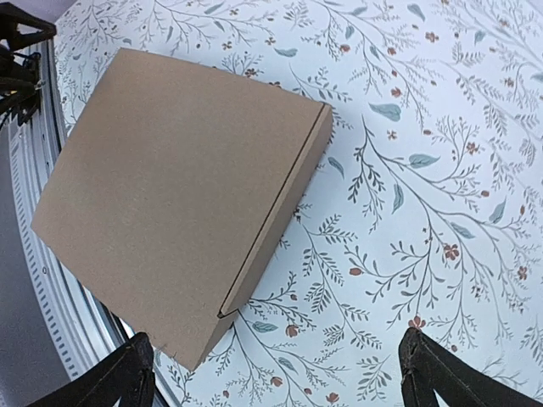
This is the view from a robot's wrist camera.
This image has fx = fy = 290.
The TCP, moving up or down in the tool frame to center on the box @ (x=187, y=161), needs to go 2 centimeters up.
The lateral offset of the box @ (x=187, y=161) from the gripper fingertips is 7 centimeters to the left.
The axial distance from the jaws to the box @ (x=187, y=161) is 16 centimeters.
